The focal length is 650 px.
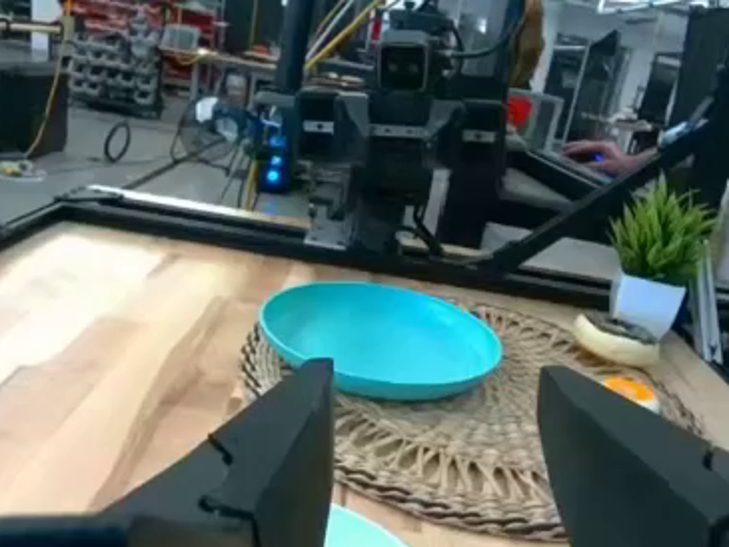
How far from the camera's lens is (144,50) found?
4053 millimetres

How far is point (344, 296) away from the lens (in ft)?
1.722

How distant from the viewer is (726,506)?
0.061m

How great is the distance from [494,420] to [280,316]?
0.170 meters

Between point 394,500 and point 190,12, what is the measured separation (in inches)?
165.10

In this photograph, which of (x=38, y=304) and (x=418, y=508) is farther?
(x=38, y=304)

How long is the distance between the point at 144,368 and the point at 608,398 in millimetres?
367

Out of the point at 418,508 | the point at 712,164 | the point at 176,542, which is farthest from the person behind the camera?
the point at 712,164

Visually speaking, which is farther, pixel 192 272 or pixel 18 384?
pixel 192 272

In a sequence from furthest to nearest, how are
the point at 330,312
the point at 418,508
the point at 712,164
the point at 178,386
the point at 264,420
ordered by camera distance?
the point at 712,164, the point at 330,312, the point at 178,386, the point at 418,508, the point at 264,420

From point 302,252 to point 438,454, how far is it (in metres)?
0.304

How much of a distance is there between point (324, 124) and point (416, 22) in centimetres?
11.7

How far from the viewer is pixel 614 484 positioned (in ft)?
0.261

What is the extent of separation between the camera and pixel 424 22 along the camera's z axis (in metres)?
0.546

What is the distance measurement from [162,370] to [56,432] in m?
0.078

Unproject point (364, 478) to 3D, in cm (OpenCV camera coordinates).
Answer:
(0.0, 11.0, 34.5)

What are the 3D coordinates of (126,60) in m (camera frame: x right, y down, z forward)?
(-1.459, -1.309, 4.040)

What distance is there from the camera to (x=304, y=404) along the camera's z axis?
87 millimetres

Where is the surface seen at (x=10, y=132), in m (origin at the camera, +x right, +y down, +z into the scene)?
(-1.841, -0.734, 3.433)

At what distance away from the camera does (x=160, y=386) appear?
396 millimetres

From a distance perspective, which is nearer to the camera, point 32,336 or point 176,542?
point 176,542

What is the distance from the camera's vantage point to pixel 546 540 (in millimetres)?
321

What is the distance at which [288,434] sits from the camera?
0.254 feet
